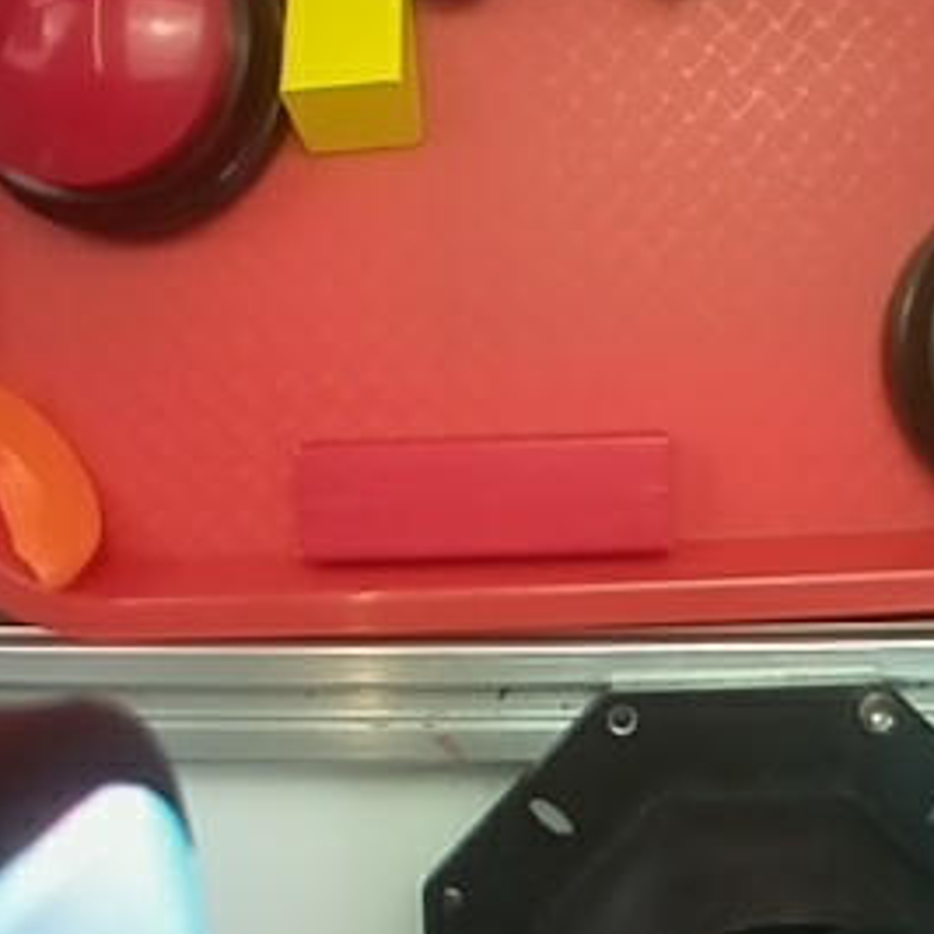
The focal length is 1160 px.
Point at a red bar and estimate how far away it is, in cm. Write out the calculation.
Position in the image: (484, 498)
Opposite edges: (295, 504), (669, 495)
Size in pixels = √((669 - 295)² + (504 - 495)²) = 374 px
Actual size ≈ 9.1 cm
Depth = focal length · actual size / size in pixels = 1160 · 9.1 / 374 = 28.2 cm
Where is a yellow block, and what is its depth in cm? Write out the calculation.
Position in the image: (351, 22)
Opposite edges: (286, 32), (411, 20)
Size in pixels = √((411 - 286)² + (32 - 20)²) = 126 px
Actual size ≈ 3.1 cm
Depth = focal length · actual size / size in pixels = 1160 · 3.1 / 126 = 28.5 cm
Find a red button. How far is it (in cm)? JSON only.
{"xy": [96, 54], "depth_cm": 26.8}
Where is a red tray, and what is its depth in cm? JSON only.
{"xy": [732, 169], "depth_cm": 29.5}
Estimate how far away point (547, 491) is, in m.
0.281
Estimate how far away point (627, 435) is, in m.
0.288
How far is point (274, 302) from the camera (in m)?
0.290
